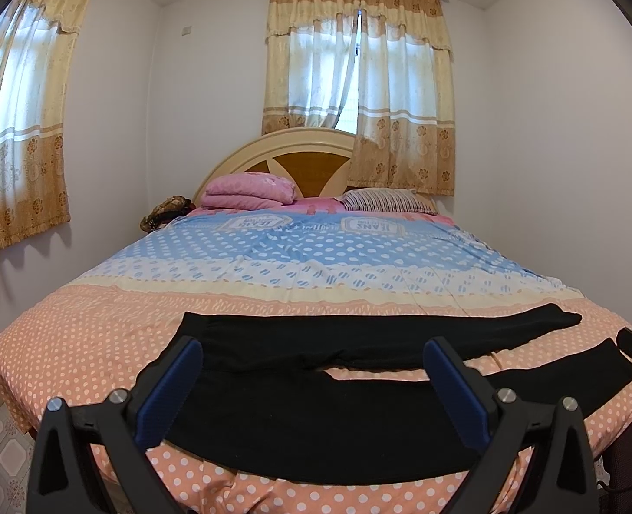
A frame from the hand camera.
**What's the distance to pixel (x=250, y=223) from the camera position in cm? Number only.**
123

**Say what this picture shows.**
It shows a robot gripper facing a bed with a black garment laid out on it in a curtained bedroom.

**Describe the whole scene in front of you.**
A bed with a blue, white and peach dotted cover stands in a bedroom with pale walls and patterned curtains. A pair of black pants is spread out across the near part of the bed, and pink and striped bedding sits by the curved wooden headboard. Two black gripper jaws with blue pads reach in from the bottom of the view.

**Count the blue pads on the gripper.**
There are two blue pads.

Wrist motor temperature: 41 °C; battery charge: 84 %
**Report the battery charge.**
84 %

